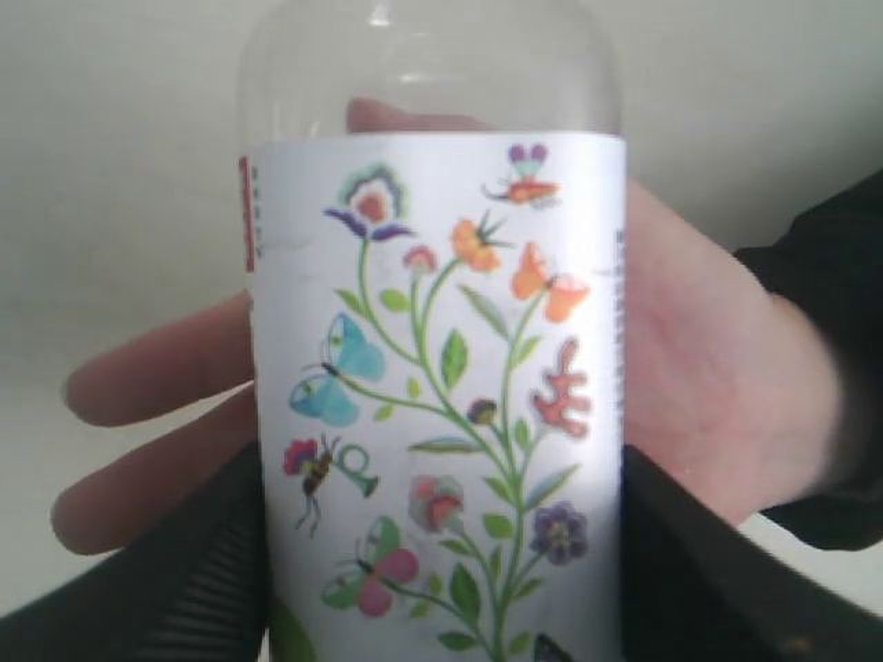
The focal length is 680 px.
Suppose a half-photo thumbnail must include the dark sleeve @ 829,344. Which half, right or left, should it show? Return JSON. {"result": "right"}
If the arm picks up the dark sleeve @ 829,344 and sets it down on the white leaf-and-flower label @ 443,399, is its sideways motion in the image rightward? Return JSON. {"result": "no"}
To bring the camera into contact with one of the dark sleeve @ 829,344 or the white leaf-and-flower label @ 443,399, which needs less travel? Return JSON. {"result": "the white leaf-and-flower label"}
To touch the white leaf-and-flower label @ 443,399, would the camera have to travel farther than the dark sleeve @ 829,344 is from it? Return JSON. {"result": "no"}
